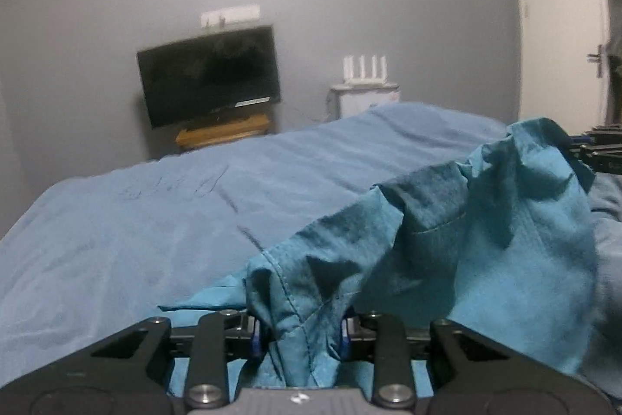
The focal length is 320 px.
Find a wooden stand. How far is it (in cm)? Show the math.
Position in the image: (222, 133)
Edge pixels: (175, 142), (272, 121)
Apparent size = √((272 − 175)² + (142 − 121)²) = 99 px
Actual size ≈ 55.8 cm
Depth = focal length × actual size / apparent size = 320 × 55.8 / 99 = 180.4 cm
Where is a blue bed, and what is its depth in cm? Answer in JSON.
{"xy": [161, 214], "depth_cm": 70.9}
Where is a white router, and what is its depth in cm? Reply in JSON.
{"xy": [365, 81], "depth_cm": 193.8}
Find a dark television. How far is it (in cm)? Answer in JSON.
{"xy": [208, 75], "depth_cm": 165.7}
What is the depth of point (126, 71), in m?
1.70
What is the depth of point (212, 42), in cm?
156.6
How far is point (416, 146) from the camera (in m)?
0.90
